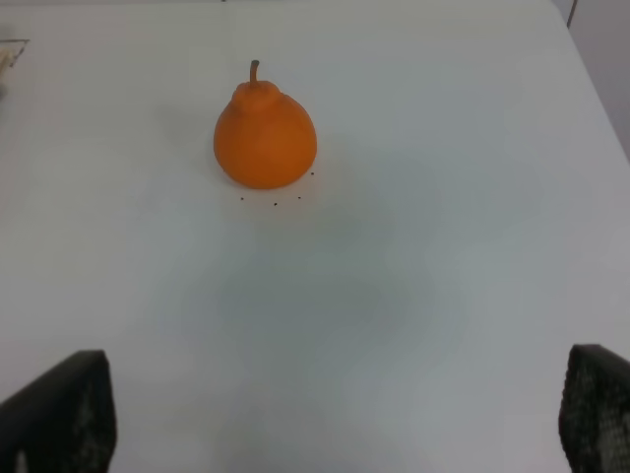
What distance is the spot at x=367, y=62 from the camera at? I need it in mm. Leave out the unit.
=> 618
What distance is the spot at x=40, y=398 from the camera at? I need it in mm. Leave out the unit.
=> 96
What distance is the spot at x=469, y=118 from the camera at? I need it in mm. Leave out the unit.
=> 554
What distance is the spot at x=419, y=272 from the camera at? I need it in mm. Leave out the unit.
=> 444
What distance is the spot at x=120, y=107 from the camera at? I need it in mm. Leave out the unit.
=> 586
